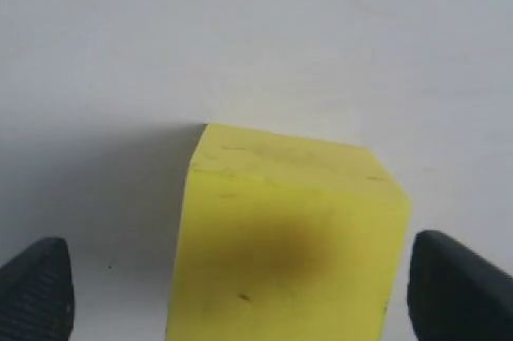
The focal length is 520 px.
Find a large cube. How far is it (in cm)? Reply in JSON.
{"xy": [293, 222], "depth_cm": 14.0}
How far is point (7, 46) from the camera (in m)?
0.194
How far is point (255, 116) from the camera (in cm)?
19.6
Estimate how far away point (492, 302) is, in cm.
8.6
